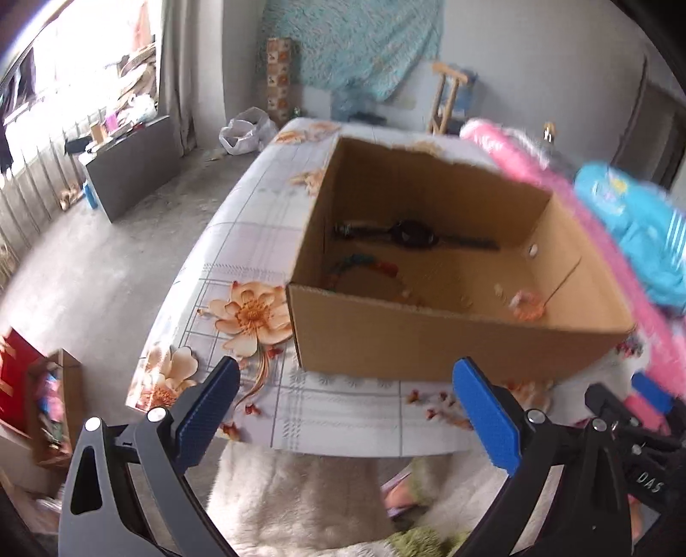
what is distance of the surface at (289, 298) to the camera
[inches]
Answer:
5.2 in
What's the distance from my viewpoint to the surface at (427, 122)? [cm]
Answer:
174.5 cm
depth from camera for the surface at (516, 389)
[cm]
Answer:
20.5 cm
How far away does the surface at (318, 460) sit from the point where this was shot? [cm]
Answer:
20.6 cm
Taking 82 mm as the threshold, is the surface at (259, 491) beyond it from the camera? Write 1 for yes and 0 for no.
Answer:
1
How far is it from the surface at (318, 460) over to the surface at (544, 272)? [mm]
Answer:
353 mm
